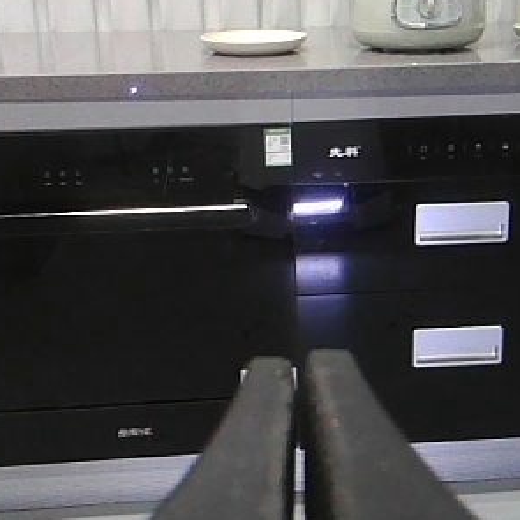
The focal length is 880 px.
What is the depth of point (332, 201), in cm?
147.4
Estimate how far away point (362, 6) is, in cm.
154.3
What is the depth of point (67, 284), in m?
1.476
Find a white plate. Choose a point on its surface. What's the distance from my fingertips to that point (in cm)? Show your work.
Where the fingertips would meet: at (296, 414), depth ~ 12.0 cm
White plate: at (242, 41), depth ~ 152.0 cm
Ahead = object depth - fingertip depth = 152.0 - 12.0 = 140.0 cm
Right of the fingertips ~ -9.1 cm
Down from the fingertips ~ -29.7 cm
Distance = sqrt(ahead**2 + right**2 + down**2) = sqrt(140.0**2 + (-9.1)**2 + (-29.7)**2) = 143.4 cm
